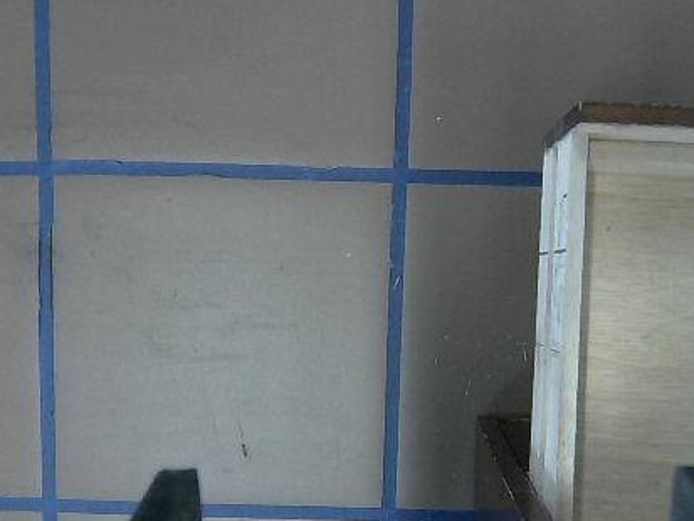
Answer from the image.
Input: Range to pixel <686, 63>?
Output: 51.5 cm
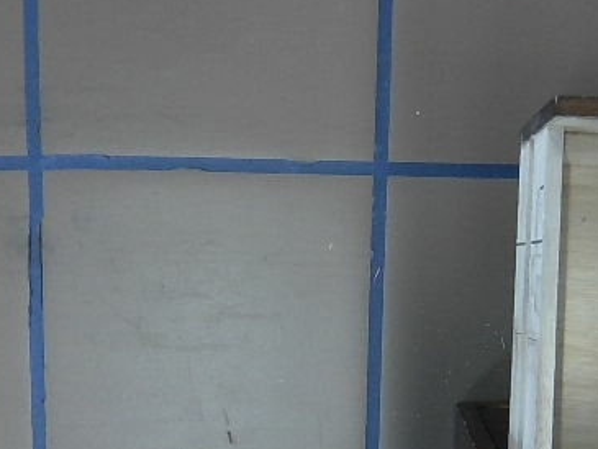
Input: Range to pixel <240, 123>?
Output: 53.6 cm
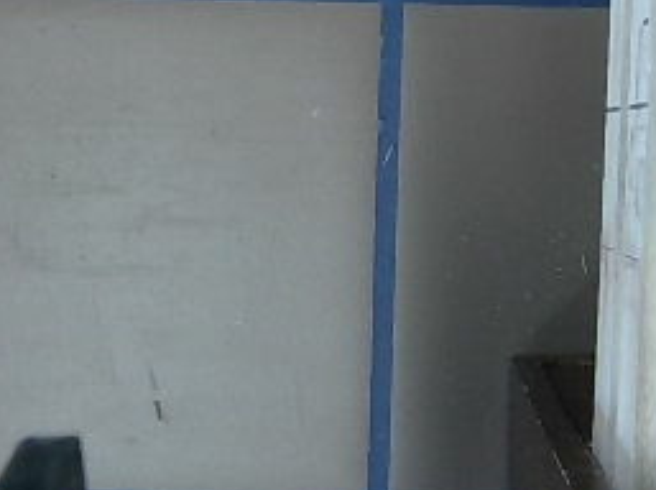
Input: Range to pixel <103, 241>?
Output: 54.3 cm
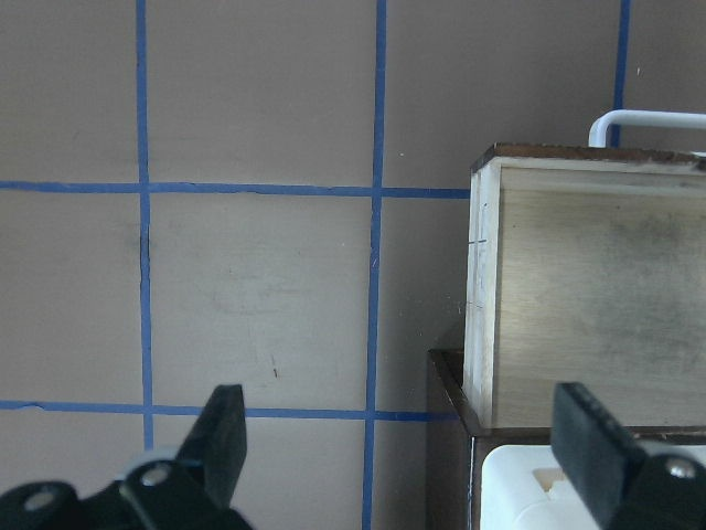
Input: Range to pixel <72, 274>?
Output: 53.8 cm
